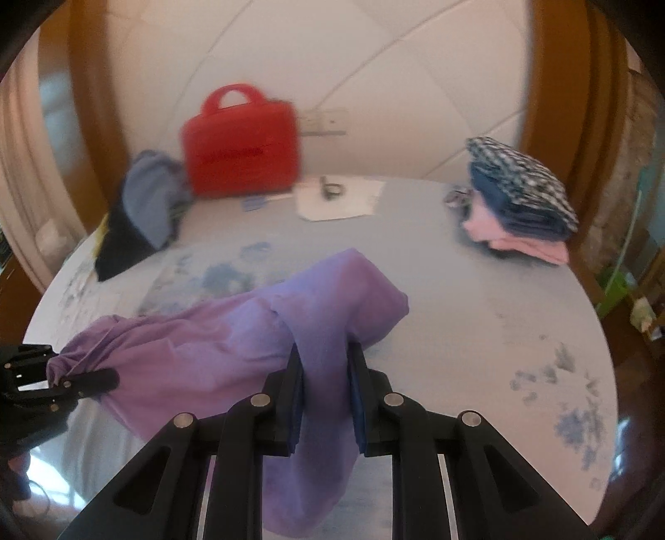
Who's closer to the camera, the surface at (294, 72) or the surface at (511, 208)?

The surface at (511, 208)

how far away is the garment @ (208, 353) from the camera in this shot

5.7 inches

What's farther from the viewpoint: the surface at (407, 275) or the surface at (426, 346)?

The surface at (407, 275)

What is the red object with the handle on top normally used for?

It is normally used for storing and carrying things.

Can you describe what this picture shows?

Black robot grippers are handling a piece of purple cloth over a rounded, pale, flower-patterned surface, with a red case and folded clothes further back.

Estimate how far from the lens the surface at (111, 336) is.

6.0 inches

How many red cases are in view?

Just one.

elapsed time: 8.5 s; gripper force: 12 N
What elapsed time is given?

The elapsed time is 8.5 s.

